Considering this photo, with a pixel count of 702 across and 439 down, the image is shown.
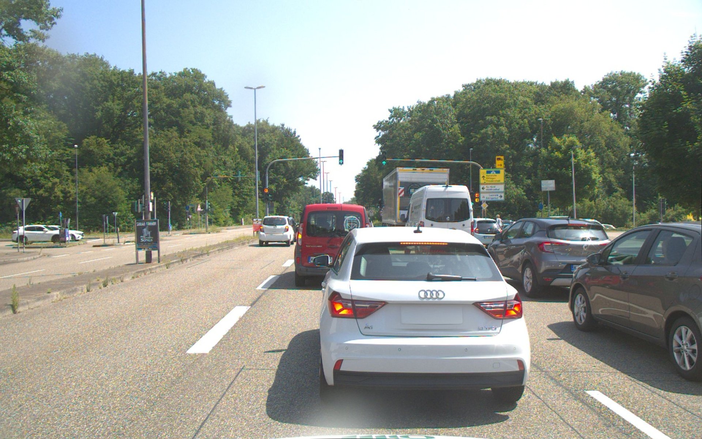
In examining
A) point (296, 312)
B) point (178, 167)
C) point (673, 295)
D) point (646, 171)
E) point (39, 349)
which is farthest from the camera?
point (178, 167)

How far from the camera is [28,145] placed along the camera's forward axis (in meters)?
35.4

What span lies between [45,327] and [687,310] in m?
7.91

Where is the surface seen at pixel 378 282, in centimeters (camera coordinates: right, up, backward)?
(17, -49, -453)

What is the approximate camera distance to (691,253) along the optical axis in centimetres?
615

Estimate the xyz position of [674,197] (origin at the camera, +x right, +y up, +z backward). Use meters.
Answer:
(13.49, 0.77, -25.07)

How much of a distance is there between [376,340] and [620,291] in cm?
415

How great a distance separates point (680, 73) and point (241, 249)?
66.2 ft

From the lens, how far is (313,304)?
10465 millimetres

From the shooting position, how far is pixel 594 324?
8.13 m

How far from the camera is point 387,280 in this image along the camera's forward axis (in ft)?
14.9

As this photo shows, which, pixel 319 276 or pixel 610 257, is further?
pixel 319 276

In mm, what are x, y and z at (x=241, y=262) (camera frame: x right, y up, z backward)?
(-3893, -1487, -19988)

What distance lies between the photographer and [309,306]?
10156mm

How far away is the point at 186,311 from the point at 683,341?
7003 mm

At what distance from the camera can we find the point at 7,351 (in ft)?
21.5

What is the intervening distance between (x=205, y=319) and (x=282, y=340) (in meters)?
1.84

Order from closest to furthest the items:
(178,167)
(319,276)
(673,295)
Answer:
(673,295) < (319,276) < (178,167)

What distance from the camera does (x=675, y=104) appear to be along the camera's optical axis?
79.6 feet

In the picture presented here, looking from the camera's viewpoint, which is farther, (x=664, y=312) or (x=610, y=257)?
(x=610, y=257)

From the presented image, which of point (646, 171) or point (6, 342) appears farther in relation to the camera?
point (646, 171)

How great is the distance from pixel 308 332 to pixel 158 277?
792 cm

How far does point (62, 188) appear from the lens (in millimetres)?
74020
